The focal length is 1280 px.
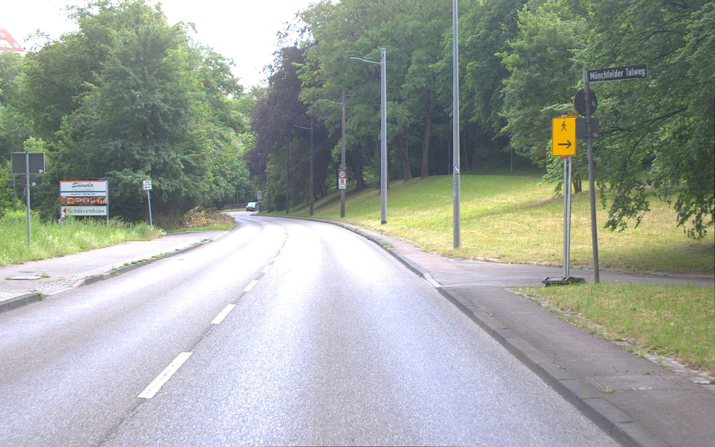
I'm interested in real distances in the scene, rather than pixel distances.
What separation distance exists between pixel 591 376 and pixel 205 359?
410 centimetres

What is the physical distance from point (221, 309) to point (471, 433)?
408 inches

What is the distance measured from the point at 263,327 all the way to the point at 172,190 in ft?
190

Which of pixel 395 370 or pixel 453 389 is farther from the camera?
pixel 395 370

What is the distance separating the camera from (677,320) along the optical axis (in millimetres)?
13530

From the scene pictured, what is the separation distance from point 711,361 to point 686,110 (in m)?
15.4

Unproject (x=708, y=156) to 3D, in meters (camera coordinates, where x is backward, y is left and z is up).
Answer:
(-23.04, -6.38, 1.12)

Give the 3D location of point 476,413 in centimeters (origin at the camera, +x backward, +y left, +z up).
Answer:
(-938, -89, -142)

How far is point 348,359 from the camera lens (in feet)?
41.5

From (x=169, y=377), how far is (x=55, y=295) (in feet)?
33.7

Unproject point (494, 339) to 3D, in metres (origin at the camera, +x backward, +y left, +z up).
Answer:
(-14.35, -1.57, -1.34)

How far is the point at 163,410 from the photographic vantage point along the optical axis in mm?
9463

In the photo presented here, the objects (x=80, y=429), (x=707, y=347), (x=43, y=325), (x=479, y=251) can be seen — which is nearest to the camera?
(x=80, y=429)

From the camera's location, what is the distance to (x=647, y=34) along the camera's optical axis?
26033mm

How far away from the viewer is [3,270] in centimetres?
2793

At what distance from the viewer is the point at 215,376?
11.3m

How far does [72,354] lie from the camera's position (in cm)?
1323

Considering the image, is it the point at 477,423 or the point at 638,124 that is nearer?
the point at 477,423

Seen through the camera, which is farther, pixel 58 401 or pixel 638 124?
pixel 638 124

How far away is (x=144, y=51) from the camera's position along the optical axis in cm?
7288

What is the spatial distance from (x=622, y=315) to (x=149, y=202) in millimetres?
61262

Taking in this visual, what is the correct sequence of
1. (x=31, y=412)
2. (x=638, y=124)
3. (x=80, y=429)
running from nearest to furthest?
1. (x=80, y=429)
2. (x=31, y=412)
3. (x=638, y=124)

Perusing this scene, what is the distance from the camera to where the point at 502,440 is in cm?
827
